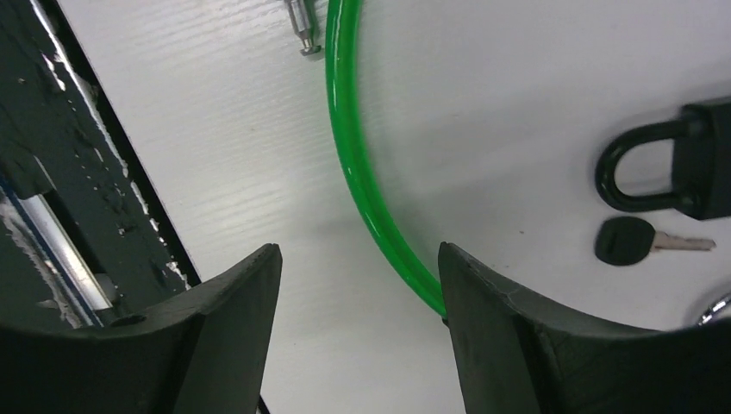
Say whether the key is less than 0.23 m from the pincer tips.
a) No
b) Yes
b

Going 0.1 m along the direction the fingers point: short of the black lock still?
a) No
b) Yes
a

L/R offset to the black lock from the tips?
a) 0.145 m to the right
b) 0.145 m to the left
a

